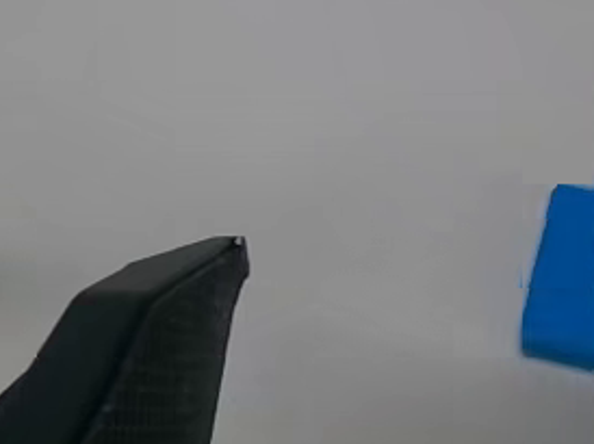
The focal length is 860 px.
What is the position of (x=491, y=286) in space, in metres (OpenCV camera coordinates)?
(0.037, 0.012, 0.160)

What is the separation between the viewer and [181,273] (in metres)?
0.09

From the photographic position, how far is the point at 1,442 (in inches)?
2.63

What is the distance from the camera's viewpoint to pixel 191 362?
0.09 m

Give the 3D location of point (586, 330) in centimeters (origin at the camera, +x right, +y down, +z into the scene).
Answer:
(5.0, 1.9, 14.5)

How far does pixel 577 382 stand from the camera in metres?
0.15

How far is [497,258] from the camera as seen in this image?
0.16m

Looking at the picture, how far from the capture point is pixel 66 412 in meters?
0.07

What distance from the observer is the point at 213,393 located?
0.314 feet

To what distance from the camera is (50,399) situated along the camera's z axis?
0.07 m

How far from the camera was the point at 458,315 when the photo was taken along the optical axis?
0.515 ft
